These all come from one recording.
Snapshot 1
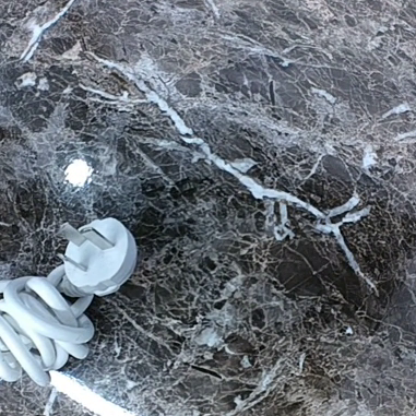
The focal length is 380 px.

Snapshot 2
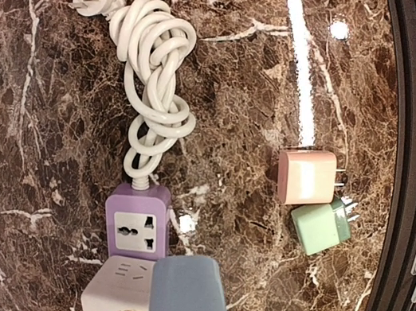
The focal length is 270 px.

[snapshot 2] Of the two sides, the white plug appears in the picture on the left.
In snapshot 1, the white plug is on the left.
